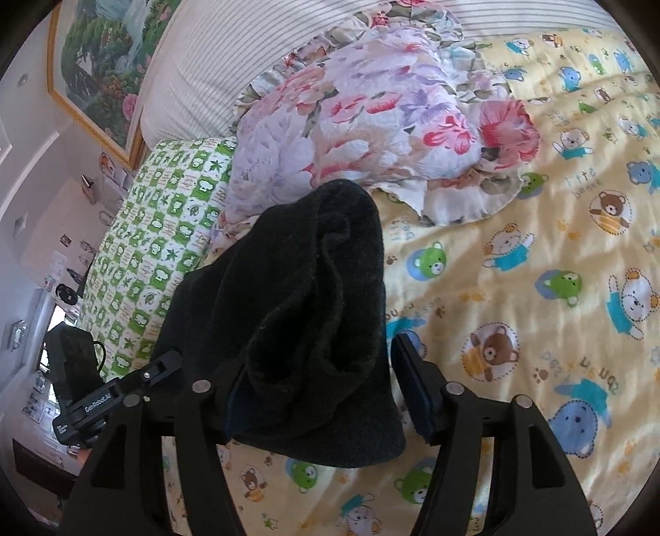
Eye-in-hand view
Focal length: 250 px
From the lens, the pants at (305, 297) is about 3.5 inches away.
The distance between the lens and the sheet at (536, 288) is 3.7 inches.
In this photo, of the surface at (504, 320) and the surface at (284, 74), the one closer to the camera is the surface at (504, 320).
